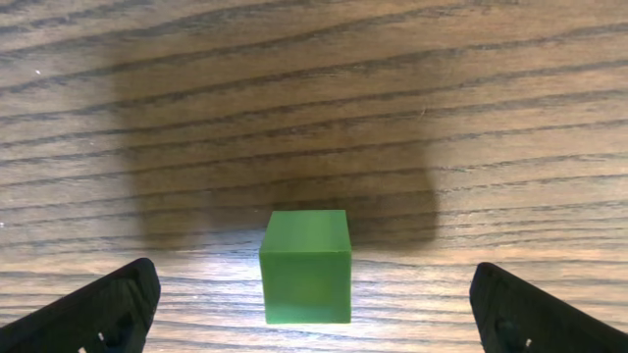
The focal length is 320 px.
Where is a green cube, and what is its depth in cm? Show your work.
Pixel: (306, 245)
Edges: (305, 211), (305, 322)
Size in pixels = 322 - 211 = 111 px
Physical size ~ 3.5 cm
Depth = focal length * physical size / size in pixels = 320 * 3.5 / 111 = 10.1 cm
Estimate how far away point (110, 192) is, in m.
0.120
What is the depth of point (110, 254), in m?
0.127
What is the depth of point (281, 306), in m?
0.096
